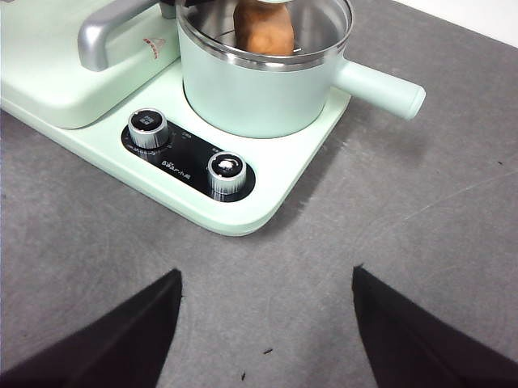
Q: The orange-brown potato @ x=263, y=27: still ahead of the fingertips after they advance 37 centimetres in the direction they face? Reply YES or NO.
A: NO.
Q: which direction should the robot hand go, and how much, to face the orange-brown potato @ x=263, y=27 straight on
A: Move the gripper 0.2 centimetres to the left and 9.1 centimetres up.
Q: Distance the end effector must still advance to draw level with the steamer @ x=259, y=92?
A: 21.6 centimetres ahead.
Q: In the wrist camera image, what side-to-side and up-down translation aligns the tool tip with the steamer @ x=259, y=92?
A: Shift it 0.6 centimetres to the left and 3.9 centimetres up.
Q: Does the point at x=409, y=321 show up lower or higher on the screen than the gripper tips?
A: In the picture, the point at x=409, y=321 appears lower than the gripper tips.
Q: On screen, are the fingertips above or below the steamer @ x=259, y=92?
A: The fingertips appear below the steamer @ x=259, y=92 in the camera image.
